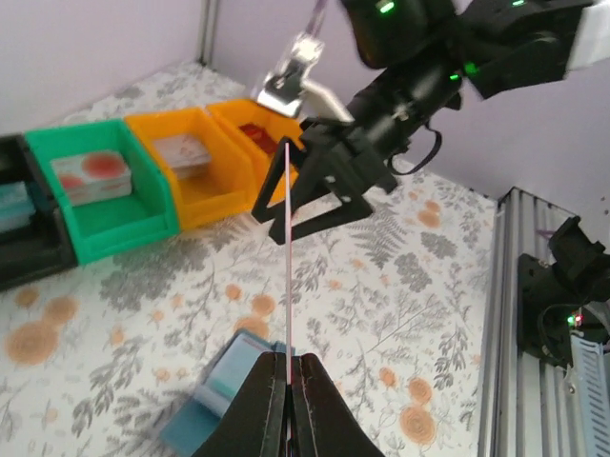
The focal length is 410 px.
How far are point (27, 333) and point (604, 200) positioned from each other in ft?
2.15

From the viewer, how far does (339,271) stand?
0.57 meters

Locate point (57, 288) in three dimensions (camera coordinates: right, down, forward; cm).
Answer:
(-27.0, 6.5, 43.3)

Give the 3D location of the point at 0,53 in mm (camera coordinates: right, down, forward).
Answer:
(-382, -219, 490)

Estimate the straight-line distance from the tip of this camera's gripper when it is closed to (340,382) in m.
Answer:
0.38

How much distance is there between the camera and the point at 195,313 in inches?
18.10

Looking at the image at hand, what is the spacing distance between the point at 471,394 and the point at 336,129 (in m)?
0.36

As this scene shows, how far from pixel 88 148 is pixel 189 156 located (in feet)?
0.44

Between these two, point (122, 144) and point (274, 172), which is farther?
point (122, 144)

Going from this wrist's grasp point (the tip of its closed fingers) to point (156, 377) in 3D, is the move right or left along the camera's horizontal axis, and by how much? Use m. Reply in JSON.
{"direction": "left", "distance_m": 0.143}

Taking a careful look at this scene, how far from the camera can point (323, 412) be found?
0.06 meters

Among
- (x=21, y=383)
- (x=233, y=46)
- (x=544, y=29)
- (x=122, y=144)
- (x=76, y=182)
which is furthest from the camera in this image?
(x=233, y=46)

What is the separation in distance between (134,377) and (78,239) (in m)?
0.16

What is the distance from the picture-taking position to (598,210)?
0.51 m

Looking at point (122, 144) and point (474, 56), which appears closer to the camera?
point (474, 56)

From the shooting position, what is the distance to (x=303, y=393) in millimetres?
74

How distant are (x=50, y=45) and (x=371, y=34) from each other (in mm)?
489

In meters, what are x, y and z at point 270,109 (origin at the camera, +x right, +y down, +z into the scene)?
(-0.026, -0.089, 0.306)

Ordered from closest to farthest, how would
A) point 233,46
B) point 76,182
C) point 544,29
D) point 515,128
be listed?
point 544,29 → point 76,182 → point 515,128 → point 233,46

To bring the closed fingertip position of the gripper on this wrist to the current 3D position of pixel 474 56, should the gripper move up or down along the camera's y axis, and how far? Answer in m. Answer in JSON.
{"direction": "up", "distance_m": 0.162}

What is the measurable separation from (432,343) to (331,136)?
1.091ft

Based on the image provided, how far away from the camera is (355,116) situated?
329mm

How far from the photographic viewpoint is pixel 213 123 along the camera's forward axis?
23.41 inches

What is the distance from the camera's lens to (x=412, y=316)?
21.56 inches

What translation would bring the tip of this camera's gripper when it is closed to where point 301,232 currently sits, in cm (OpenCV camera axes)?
(0.0, -3.1, 22.6)

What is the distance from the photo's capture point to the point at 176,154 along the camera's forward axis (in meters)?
0.58
